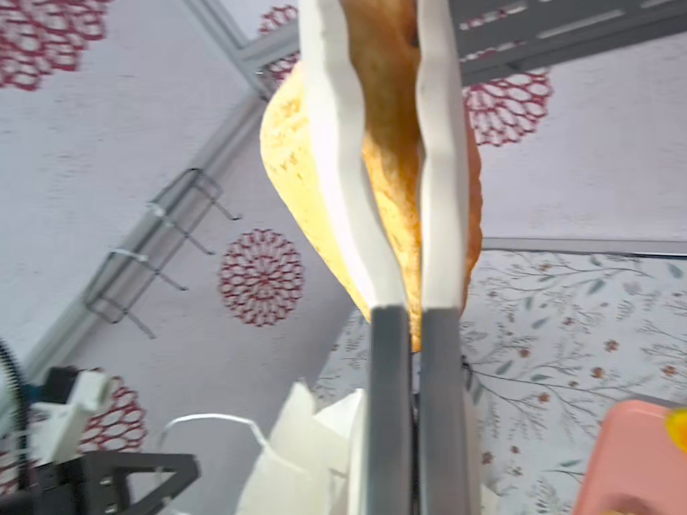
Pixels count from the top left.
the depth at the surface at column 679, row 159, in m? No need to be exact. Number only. 0.50
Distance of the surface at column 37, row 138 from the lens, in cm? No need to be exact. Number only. 67
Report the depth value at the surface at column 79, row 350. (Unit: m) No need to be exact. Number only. 0.70
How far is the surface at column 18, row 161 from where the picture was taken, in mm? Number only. 659
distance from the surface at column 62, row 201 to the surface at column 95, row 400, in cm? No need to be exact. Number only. 36
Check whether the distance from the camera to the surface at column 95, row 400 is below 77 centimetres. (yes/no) yes
